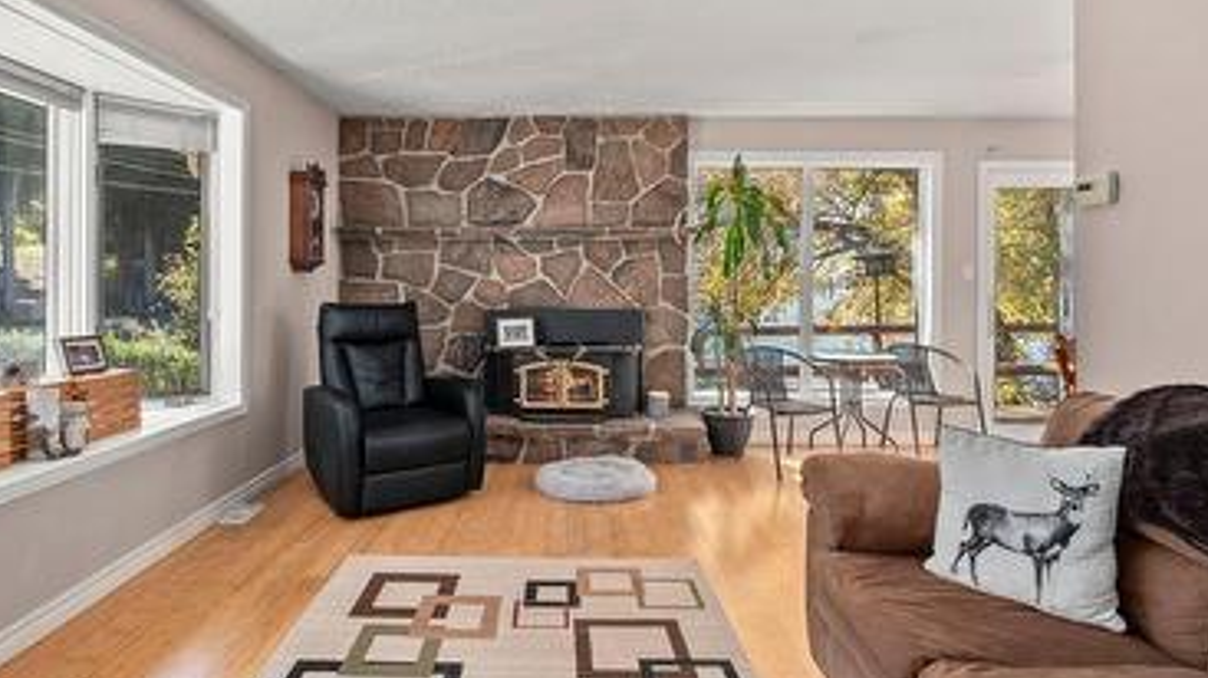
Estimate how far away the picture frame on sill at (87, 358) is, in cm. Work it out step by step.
Edges: (60, 356), (108, 356)
Physical span ≈ 19.5 cm
Span in the image = 108 − 60 = 48 px
Focal length ≈ 800 px
Distance = focal length × physical span ÷ span in the image = 800 × 19.5 ÷ 48 = 325.0 cm
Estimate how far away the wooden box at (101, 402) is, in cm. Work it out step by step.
Edges: (61, 392), (142, 392)
Physical span ≈ 32.3 cm
Span in the image = 142 − 61 = 81 px
Distance = focal length × physical span ÷ span in the image = 800 × 32.3 ÷ 81 = 319.0 cm
